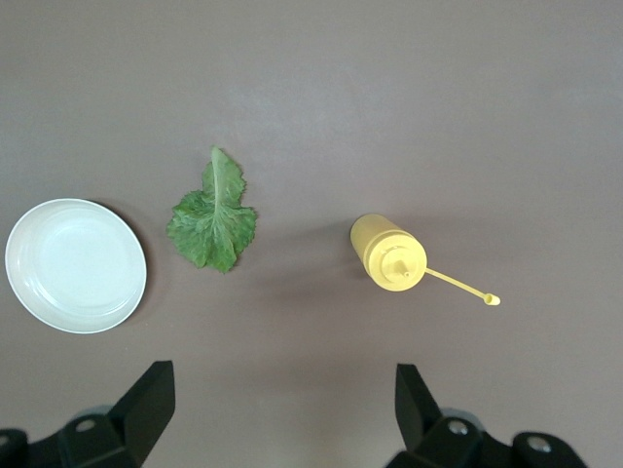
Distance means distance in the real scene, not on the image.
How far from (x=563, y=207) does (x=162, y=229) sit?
58.7 centimetres

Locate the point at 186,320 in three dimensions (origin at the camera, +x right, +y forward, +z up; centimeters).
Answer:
(-19.5, 57.4, -12.9)

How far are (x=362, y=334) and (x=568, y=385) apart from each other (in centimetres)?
34.4

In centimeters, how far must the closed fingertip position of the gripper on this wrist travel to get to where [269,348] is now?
43.8

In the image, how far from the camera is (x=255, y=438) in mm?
611

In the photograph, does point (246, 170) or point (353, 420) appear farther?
point (353, 420)

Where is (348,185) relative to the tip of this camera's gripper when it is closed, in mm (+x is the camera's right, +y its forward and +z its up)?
(61, 375, 131)

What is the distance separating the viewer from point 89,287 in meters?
0.558

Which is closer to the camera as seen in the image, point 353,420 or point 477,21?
point 477,21

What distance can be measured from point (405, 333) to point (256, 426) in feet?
0.931

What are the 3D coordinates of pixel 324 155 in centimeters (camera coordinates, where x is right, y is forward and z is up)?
(1.5, 53.1, 11.2)

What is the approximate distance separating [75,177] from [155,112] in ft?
0.493

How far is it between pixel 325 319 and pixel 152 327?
26.6 centimetres

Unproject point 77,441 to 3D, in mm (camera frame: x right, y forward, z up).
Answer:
(-63, 99, -55)

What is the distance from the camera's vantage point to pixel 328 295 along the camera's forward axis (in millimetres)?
568

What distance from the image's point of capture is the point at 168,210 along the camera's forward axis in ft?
1.785

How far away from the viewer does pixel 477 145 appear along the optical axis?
0.529m

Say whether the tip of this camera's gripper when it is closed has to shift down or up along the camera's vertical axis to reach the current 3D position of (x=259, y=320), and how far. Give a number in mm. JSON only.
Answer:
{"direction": "down", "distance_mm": 69}

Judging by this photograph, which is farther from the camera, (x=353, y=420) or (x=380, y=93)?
(x=353, y=420)

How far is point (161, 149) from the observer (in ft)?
1.731

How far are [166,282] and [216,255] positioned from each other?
93 mm

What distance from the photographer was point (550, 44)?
0.505 m

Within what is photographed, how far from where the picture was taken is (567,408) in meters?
0.605

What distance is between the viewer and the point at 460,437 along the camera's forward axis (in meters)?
0.100

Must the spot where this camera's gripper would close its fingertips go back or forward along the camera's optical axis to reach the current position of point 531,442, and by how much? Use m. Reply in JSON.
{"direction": "back", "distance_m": 0.067}

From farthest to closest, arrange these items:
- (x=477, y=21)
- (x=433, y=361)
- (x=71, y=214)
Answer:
(x=433, y=361), (x=71, y=214), (x=477, y=21)

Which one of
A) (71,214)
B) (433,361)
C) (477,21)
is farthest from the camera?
(433,361)
